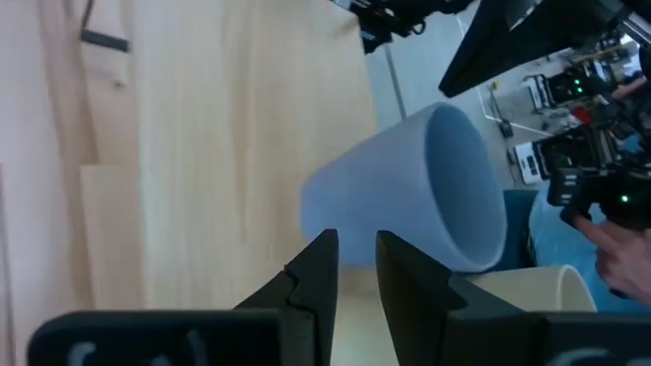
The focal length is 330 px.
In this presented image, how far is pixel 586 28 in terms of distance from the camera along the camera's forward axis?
0.15m

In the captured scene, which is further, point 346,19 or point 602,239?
point 602,239

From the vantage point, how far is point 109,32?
11.63 inches

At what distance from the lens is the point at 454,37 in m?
2.81

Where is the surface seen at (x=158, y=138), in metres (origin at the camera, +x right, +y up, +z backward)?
(-0.084, 0.024, -0.162)

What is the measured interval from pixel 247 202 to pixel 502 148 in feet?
9.67

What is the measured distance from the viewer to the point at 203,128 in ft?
0.59

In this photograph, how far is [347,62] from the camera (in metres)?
0.29

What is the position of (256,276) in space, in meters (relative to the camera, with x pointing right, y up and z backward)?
(-0.039, -0.049, -0.181)

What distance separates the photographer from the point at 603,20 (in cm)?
14.4

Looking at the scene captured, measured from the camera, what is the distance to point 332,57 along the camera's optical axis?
0.28m

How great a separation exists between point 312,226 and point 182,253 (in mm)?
78

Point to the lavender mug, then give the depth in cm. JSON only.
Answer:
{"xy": [407, 193], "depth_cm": 14.9}

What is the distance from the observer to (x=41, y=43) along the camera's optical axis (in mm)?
259

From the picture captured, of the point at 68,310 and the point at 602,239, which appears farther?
the point at 602,239

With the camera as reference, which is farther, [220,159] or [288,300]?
[220,159]

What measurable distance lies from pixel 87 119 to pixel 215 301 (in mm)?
210

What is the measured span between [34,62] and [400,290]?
0.32m
